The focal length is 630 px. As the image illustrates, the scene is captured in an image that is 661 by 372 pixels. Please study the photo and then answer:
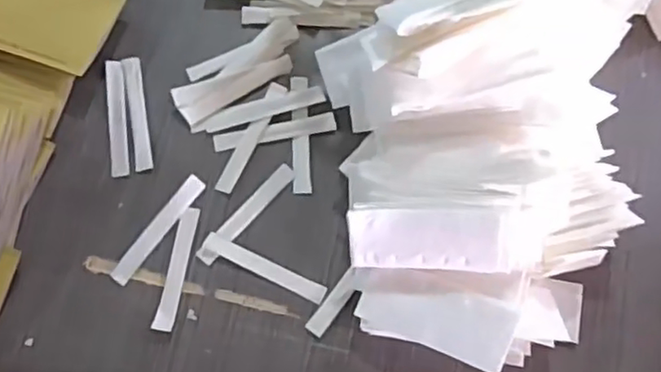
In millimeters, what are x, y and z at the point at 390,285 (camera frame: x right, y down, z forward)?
(39, 64, 412)

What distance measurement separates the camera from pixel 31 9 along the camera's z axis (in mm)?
461

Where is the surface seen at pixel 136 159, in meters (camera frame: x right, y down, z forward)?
(-0.143, -0.020, 0.461)

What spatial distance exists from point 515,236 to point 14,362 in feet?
1.113

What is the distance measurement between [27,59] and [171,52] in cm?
10.5

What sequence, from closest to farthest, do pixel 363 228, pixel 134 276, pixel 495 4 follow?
1. pixel 495 4
2. pixel 363 228
3. pixel 134 276

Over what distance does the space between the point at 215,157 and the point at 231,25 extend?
0.107 m

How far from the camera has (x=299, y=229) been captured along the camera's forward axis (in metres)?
0.458

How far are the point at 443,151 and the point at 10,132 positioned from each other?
28.4 centimetres

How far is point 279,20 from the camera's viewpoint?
489 millimetres

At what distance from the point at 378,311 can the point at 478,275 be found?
0.223 feet

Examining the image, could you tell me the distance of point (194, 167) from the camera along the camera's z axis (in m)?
0.464

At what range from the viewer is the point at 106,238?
448 mm

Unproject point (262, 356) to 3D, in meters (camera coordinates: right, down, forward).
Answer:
(-0.046, 0.117, 0.431)

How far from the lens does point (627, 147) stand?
0.490 meters

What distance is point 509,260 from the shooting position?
394 millimetres

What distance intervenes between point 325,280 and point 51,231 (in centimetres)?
20.1

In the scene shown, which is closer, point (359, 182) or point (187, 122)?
point (359, 182)

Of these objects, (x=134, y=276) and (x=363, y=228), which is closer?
(x=363, y=228)

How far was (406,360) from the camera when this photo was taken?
17.20 inches

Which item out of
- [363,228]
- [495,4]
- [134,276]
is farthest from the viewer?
[134,276]

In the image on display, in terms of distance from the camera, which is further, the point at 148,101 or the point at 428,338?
the point at 148,101

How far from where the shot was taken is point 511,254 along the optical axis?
1.291ft
